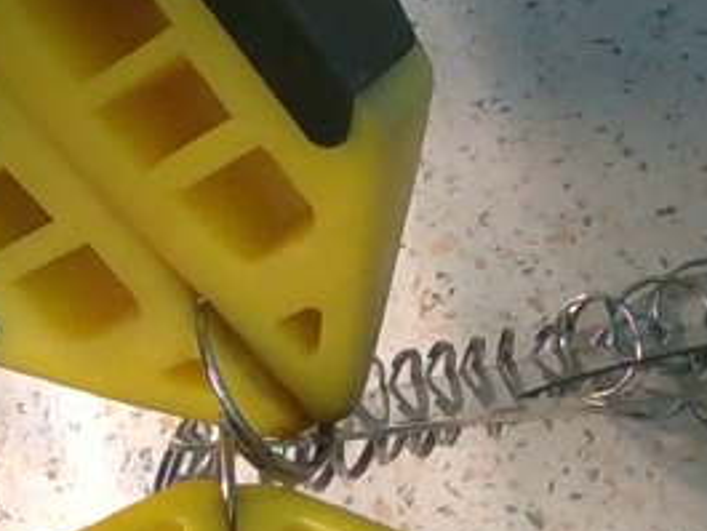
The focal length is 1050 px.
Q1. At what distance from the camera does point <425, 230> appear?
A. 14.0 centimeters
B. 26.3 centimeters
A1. B.

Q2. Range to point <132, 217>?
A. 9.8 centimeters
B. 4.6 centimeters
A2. A.

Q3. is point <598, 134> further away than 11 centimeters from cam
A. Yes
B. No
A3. A.

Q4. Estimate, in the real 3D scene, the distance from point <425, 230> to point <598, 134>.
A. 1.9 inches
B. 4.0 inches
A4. A.

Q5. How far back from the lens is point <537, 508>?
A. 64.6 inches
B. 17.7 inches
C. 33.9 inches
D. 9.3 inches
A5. D.

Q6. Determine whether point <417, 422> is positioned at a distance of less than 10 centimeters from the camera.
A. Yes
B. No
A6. B.

